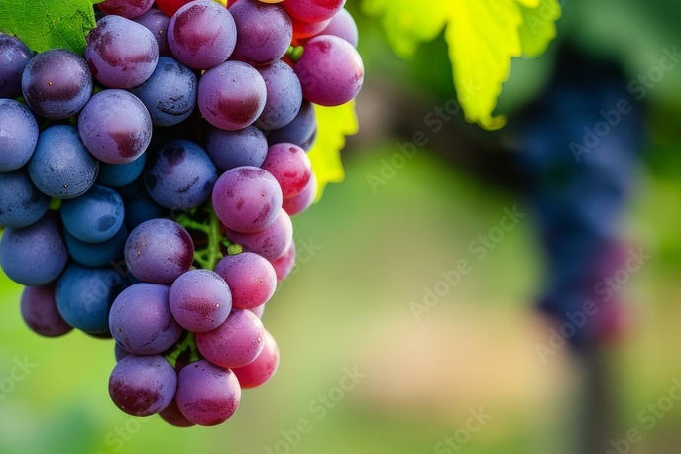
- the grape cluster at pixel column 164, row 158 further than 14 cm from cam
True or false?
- True.
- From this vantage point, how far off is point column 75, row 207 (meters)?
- 0.319 m.
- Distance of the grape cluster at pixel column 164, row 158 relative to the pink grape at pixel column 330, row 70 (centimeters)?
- 4.7 cm.
